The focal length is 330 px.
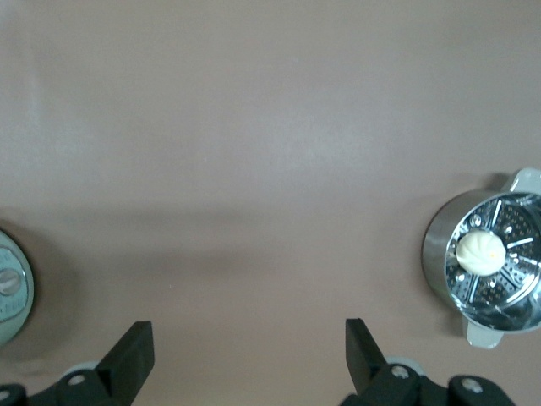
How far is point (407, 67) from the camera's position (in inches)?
21.96

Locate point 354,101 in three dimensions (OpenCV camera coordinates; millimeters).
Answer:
(142, -179, 564)

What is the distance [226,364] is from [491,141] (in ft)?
2.065

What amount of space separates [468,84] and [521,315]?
1.283 ft

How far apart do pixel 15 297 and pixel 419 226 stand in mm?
688

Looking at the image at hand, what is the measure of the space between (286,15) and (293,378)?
652 millimetres

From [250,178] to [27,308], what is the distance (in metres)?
0.434

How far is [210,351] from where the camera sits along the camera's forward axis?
0.613m

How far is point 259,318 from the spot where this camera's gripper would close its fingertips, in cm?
47.0

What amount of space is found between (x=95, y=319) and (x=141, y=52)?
48.8 cm

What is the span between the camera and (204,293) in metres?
0.602

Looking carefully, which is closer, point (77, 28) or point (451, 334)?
point (77, 28)

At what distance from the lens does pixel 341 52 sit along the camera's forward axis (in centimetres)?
55.5

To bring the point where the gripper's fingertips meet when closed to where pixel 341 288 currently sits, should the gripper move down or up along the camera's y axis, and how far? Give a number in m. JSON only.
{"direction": "down", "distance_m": 0.094}

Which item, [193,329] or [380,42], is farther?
[193,329]

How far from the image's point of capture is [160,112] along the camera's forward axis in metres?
0.568

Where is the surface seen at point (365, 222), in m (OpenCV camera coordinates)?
(0.167, 0.033, 0.589)

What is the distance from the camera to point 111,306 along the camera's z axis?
1.975ft

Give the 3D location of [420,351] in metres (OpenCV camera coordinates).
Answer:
(0.278, 0.276, 0.610)

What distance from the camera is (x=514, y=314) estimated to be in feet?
1.704

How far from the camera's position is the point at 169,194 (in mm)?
583

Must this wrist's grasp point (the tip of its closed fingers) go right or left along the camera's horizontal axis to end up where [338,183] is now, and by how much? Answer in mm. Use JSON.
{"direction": "right", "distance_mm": 128}

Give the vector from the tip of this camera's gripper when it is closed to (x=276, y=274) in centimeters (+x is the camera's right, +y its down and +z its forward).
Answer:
(1.8, 6.8, 43.5)

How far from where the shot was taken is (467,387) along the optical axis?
0.095 meters

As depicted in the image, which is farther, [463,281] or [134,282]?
[134,282]
